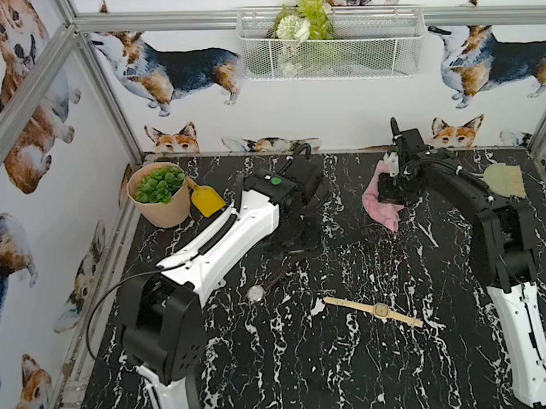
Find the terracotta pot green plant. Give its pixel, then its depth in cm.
(161, 192), 96.6 cm
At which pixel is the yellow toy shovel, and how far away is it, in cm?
(208, 202), 111.8 cm
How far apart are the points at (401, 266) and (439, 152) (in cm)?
30.1
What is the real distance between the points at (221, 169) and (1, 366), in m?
0.669
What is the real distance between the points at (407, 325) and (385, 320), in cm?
4.6
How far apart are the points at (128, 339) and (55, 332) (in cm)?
51.6
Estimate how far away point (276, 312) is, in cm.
92.6
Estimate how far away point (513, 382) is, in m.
0.707
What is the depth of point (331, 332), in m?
0.900
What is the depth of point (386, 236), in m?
1.055
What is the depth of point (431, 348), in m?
0.877
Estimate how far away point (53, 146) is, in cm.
87.0
